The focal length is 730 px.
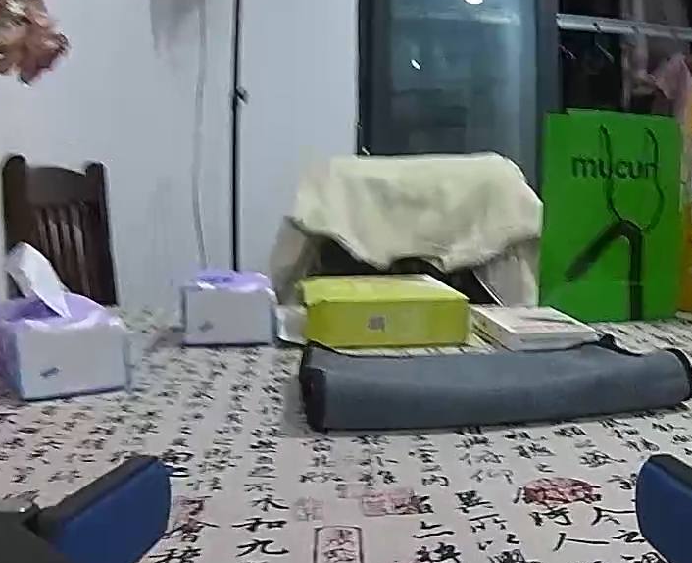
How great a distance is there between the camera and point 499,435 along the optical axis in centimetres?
47.3

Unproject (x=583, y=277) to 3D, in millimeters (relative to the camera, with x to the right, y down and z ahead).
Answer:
(298, -6, 889)

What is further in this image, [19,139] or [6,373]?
[19,139]

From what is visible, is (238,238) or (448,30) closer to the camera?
(238,238)

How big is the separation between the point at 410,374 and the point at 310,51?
1916 mm

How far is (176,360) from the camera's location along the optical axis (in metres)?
0.709

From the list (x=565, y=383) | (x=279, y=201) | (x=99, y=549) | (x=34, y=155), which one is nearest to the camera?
(x=99, y=549)

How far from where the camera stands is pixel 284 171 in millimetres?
2266

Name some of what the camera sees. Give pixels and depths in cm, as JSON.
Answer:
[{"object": "grey microfibre towel", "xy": [490, 385], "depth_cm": 49.8}]

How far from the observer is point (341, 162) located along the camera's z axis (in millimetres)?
1744

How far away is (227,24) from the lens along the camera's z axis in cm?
204.8

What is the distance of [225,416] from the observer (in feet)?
1.713

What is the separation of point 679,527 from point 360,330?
0.648m

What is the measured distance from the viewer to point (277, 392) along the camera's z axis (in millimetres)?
593

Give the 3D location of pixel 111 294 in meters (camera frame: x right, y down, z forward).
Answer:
(-0.487, 0.027, 1.467)

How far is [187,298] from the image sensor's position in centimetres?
75.1

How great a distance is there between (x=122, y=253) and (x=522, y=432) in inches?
54.64

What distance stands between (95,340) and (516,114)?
6.857 ft
